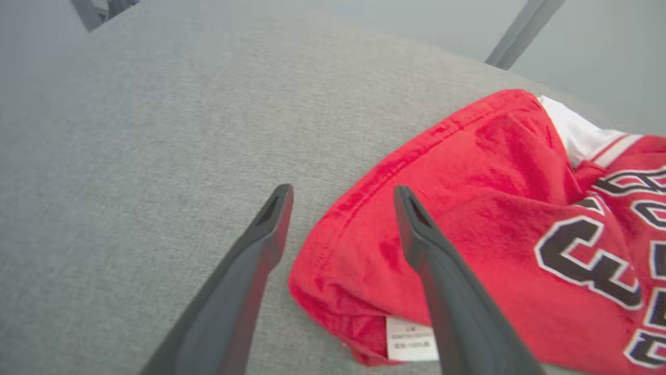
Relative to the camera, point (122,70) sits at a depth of 8.9 inches.
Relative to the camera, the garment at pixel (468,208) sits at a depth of 7.3 inches.
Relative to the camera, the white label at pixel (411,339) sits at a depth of 5.6 inches.
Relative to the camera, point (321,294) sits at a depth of 5.8 inches.
